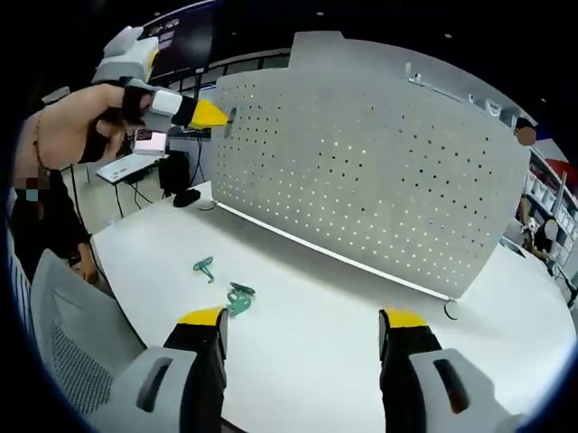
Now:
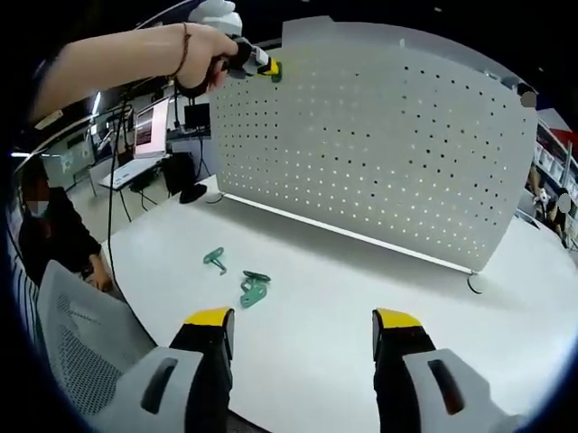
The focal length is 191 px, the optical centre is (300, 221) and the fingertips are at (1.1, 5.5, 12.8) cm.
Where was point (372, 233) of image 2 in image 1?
[355, 256]
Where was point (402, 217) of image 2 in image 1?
[385, 244]
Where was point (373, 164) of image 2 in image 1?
[362, 192]
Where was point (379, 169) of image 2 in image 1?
[367, 197]
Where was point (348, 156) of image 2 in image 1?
[338, 182]
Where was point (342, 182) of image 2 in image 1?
[331, 206]
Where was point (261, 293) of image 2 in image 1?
[246, 304]
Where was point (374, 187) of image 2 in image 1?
[361, 214]
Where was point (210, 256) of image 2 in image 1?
[200, 264]
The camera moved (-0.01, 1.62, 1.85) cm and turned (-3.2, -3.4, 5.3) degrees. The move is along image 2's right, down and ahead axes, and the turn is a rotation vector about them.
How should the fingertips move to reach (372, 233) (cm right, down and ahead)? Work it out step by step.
In image 1: (355, 256)
Lens distortion: small
Corrected for the turn = (355, 256) rotated by (3.2, 3.4, -5.3) degrees = (370, 240)
Disparity in y = 240 − 233 = 7 px, too small to triangulate
Depth ≈ 36.0 cm
Right of the camera ≈ 14.3 cm
Down from the camera ≈ 2.3 cm
From the fingertips = (right, down, depth) − fingertips = (14.3, 2.3, 36.0) − (1.1, 5.5, 12.8) = (13.2, -3.2, 23.2) cm
Between the fingers? no
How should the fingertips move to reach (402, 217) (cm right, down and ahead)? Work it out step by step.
In image 1: (385, 244)
Lens distortion: small
Corrected for the turn = (385, 244) rotated by (3.2, 3.4, -5.3) degrees = (400, 225)
Disparity in y = 225 − 217 = 8 px, too small to triangulate
Depth ≈ 31.4 cm
Right of the camera ≈ 18.6 cm
Down from the camera ≈ -0.7 cm
From the fingertips = (right, down, depth) − fingertips = (18.6, -0.7, 31.4) − (1.1, 5.5, 12.8) = (17.5, -6.2, 18.6) cm
Between the fingers? no
